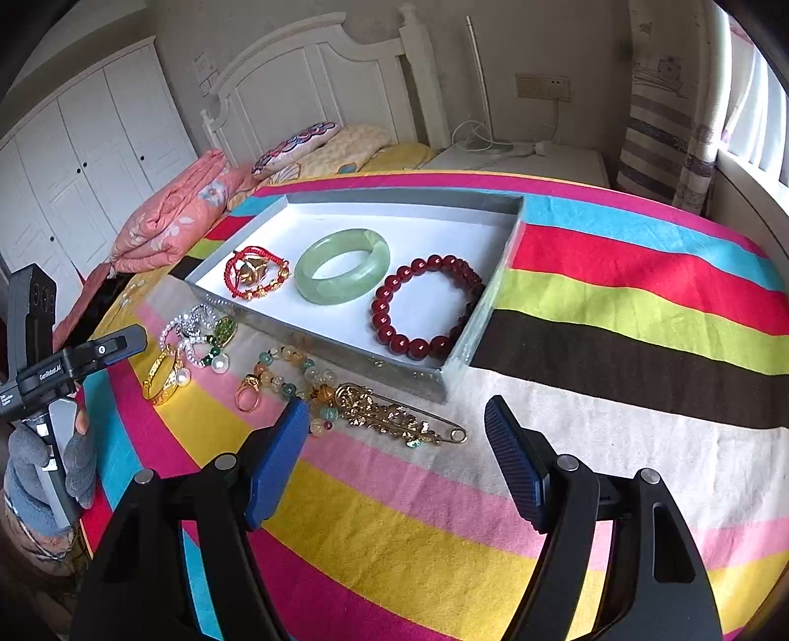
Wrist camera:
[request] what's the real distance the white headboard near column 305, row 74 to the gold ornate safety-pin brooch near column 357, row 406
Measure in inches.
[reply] roughly 54 inches
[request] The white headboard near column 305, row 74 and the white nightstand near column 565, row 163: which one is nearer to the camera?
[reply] The white nightstand is the nearer one.
